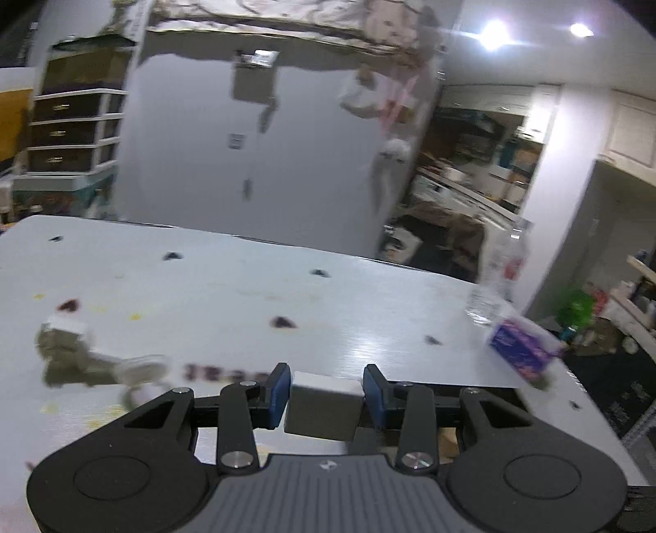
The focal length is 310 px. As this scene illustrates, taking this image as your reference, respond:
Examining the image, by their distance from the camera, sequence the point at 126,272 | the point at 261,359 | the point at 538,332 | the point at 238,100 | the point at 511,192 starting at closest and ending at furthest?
the point at 261,359, the point at 126,272, the point at 538,332, the point at 238,100, the point at 511,192

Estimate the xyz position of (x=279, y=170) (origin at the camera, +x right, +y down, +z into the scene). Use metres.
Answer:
(-0.173, -0.467, 1.032)

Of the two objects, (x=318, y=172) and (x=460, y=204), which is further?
(x=460, y=204)

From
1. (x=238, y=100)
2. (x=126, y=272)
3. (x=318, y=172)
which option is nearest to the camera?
(x=126, y=272)

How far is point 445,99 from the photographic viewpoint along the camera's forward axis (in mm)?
2608

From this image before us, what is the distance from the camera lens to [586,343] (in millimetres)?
1194

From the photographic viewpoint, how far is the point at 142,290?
1.165 ft

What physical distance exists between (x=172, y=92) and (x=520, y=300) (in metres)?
2.046

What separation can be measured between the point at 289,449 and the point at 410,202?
111.2 cm

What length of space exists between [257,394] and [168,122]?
113.5 centimetres

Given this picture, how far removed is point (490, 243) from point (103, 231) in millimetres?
2171

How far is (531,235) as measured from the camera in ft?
5.142

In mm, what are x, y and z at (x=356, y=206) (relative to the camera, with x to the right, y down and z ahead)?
(115, -362, 1159)

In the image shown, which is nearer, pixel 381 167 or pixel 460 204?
pixel 381 167

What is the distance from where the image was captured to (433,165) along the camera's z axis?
2.833 m

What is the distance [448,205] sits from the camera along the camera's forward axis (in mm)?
2436

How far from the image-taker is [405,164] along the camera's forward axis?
3.525 feet

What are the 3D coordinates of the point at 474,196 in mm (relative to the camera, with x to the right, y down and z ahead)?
(1160, -812, 2126)

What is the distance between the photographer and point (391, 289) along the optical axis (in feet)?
1.835

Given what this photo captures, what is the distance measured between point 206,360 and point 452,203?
2.575 meters

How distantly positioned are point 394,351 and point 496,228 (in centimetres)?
191.9

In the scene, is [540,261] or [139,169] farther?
[540,261]

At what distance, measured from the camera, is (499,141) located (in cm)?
235.3
